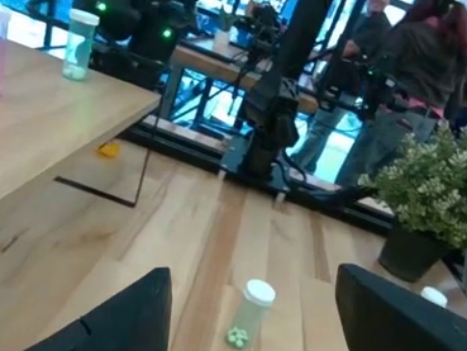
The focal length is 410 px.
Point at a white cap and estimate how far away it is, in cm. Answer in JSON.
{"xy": [260, 293], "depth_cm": 35.1}
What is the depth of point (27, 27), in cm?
398.7
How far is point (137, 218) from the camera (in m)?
0.508
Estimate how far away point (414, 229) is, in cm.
53.7
